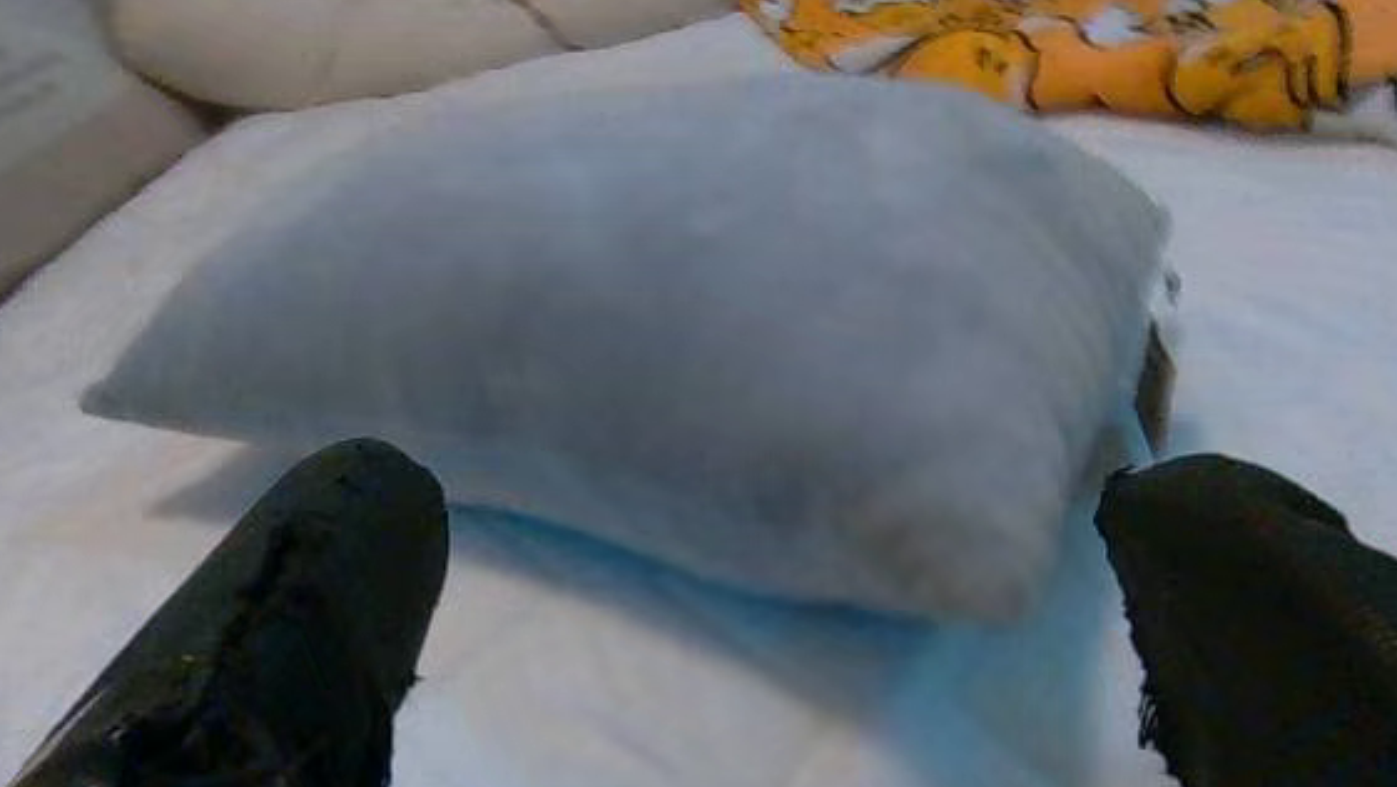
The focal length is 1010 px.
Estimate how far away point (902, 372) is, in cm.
25.4
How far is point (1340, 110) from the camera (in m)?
0.592
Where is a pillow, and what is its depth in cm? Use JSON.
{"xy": [785, 334], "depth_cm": 27.0}
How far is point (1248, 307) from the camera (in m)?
0.476
